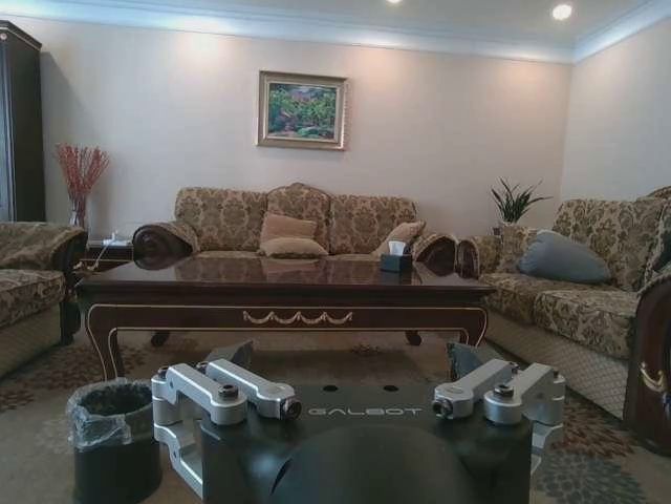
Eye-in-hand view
Input: Where along the depth axis is the bin seen at column 112, row 436, counting from the camera?
Output: Along the camera's viewing axis, the bin seen at column 112, row 436 is 1.0 m out.
Input: I need to know which of the spot at pixel column 170, row 146 and the spot at pixel column 182, row 245 is farther from the camera.
Output: Of the spot at pixel column 170, row 146 and the spot at pixel column 182, row 245, the more distant from the viewpoint is the spot at pixel column 170, row 146.
Input: Depth estimate for the spot at pixel column 282, row 30, please.
Output: From the viewpoint of this photo, the spot at pixel column 282, row 30 is 3.6 m away.
